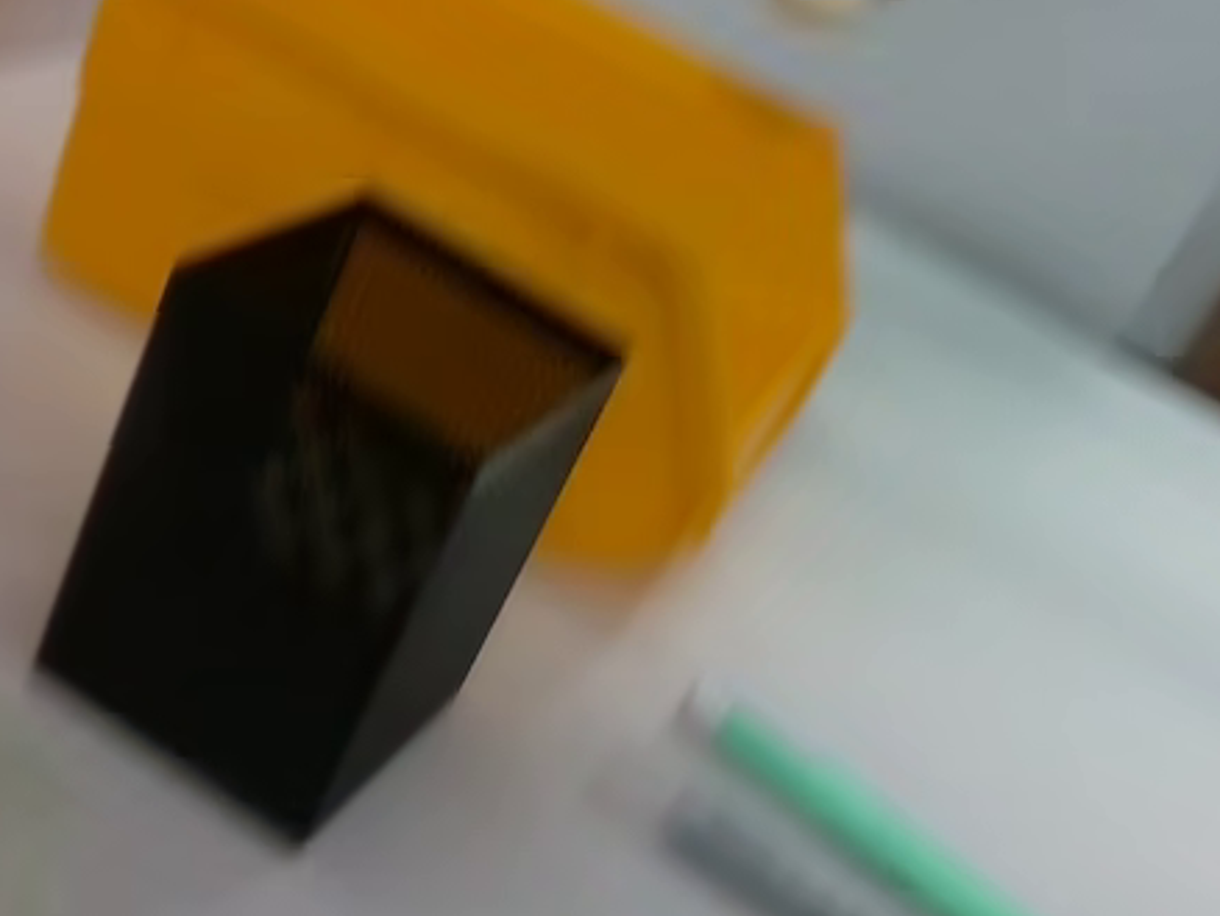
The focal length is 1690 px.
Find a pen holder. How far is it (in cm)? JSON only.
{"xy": [324, 483], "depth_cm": 32.2}
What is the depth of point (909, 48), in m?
0.829
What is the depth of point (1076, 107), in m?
0.815
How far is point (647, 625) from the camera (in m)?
0.476
